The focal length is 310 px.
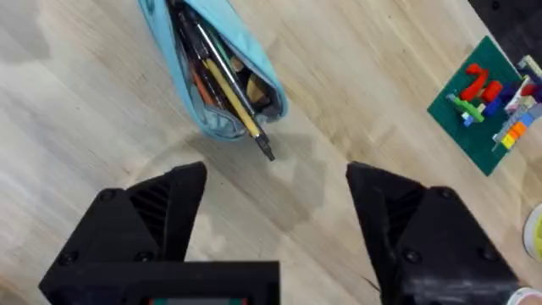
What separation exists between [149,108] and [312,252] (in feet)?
0.955

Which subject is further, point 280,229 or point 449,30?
point 449,30

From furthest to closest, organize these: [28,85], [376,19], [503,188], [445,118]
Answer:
[503,188], [445,118], [376,19], [28,85]

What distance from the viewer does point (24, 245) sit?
0.354 metres

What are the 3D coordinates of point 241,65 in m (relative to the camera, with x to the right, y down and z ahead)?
(-0.040, -0.100, 0.375)

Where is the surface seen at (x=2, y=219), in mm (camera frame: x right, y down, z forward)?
(-306, 81, 348)

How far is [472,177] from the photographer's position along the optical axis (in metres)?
0.497

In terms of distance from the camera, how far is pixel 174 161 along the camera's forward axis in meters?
0.389

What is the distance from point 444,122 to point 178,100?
393mm

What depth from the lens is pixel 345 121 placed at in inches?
17.34

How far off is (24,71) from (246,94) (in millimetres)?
247

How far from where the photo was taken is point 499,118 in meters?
0.498

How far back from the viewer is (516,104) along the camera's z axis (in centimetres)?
44.1

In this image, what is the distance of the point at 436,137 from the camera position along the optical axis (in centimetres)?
47.7

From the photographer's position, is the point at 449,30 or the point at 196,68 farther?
the point at 449,30

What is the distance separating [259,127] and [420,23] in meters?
0.303

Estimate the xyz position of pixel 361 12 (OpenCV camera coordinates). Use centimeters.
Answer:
(12.2, -19.2, 43.7)

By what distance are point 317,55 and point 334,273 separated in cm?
31.1

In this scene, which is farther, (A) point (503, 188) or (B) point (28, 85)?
(A) point (503, 188)

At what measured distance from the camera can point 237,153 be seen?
406 mm

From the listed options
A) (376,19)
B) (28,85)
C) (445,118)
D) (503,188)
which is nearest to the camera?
(28,85)

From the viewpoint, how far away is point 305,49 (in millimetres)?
421

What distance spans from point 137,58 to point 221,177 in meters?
0.178
